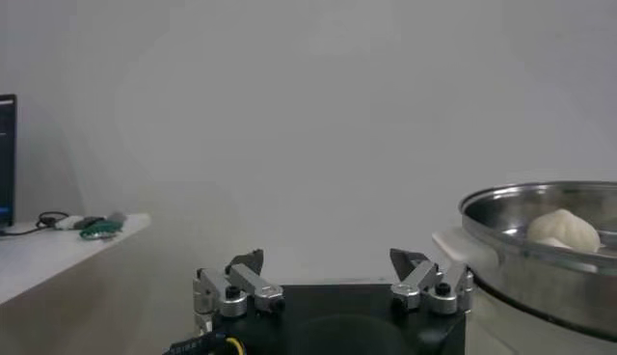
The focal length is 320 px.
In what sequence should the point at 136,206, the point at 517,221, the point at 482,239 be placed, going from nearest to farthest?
the point at 482,239 → the point at 517,221 → the point at 136,206

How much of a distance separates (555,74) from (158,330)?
103.0cm

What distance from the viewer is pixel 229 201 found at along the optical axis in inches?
27.62

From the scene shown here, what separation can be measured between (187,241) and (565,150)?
0.815 meters

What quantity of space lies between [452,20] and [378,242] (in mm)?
461

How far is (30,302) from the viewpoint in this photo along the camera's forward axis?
796 millimetres

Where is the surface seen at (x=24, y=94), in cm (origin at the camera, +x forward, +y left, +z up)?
(70.9, 64.9, 19.5)

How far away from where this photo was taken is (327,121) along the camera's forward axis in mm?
650

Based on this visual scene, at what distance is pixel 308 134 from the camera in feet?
2.160

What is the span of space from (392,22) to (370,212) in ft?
1.240

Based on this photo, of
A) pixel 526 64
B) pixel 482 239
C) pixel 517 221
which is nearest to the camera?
pixel 482 239

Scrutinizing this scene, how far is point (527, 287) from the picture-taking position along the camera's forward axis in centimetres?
30.1

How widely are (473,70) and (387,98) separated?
17.0cm

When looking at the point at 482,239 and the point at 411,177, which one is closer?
the point at 482,239

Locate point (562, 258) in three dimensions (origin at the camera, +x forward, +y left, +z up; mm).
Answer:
(269, -215, -66)

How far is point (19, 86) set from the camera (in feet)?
2.318

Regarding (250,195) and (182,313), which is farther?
(182,313)

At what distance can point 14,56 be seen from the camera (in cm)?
69.4

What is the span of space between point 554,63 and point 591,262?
19.48 inches

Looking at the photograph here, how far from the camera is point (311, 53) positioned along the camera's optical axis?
2.065 feet

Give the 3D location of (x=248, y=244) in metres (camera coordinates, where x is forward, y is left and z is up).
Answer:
(0.714, 0.143, -0.144)

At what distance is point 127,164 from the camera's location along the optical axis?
712 mm
